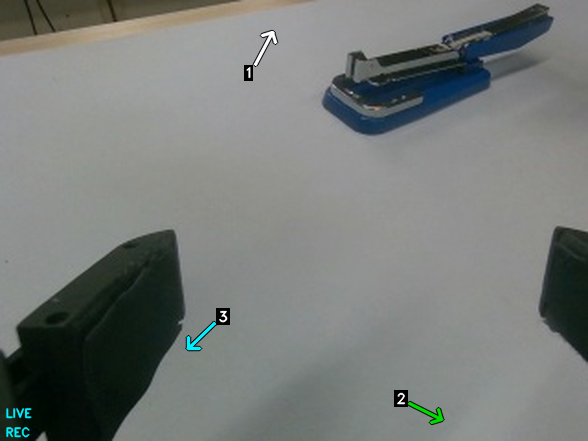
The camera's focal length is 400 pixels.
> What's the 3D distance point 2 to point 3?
about 9.6 cm
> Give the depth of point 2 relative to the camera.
about 13.5 cm
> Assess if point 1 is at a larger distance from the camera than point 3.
yes
